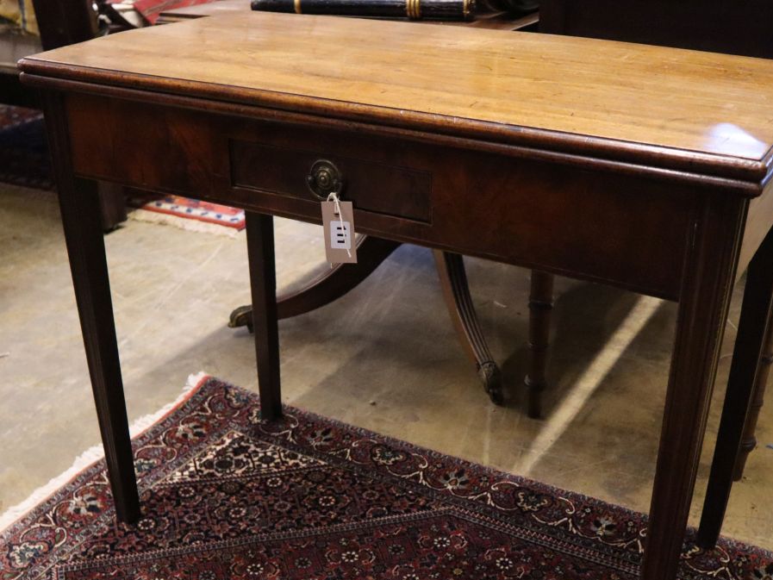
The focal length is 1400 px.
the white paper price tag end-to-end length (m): 0.08
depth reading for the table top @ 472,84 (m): 1.61
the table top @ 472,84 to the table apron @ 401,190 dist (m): 0.16
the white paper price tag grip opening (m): 0.03
